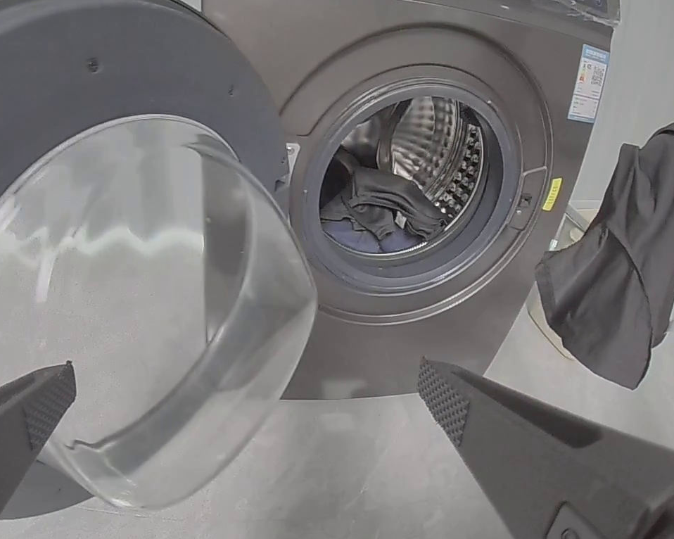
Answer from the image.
1. How far is the spot at pixel x=477, y=248 from me, looking through this camera?
60.1 cm
2. How far is the open door located at x=41, y=236 from me, looking through this camera?
15.7 cm
3. How far is the spot at pixel x=383, y=96 from me, looking through this camera?
41.6 cm
4. How far is the spot at pixel x=19, y=22 from me, looking through this camera?
9.7 cm
5. How far is the spot at pixel x=108, y=56 from me, looking through this camera?
14.8 cm
6. How far is the spot at pixel x=39, y=13 from me, looking through this camera?
10.4 cm
7. Is it the spot at pixel x=484, y=157 or the spot at pixel x=403, y=339 that's farther from the camera?
the spot at pixel x=403, y=339
